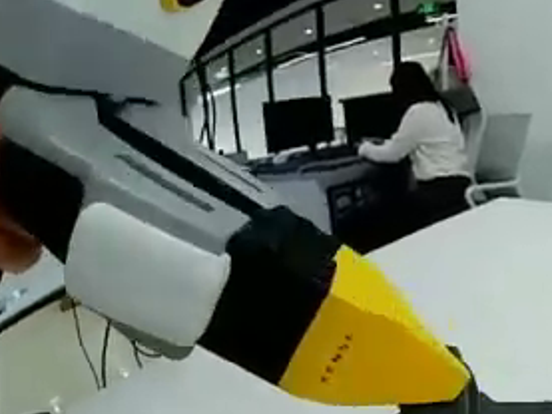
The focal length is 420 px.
Could you check if pixel (361, 78) is closer to the camera than 8.2 m? (yes/no)
Answer: yes
Please report the distance between the lens and pixel (435, 26). Reply in plain English.
Answer: The camera is 3.2 m from pixel (435, 26).
does the camera sit more than 1 m from pixel (541, 6)
(yes/no)
Answer: yes
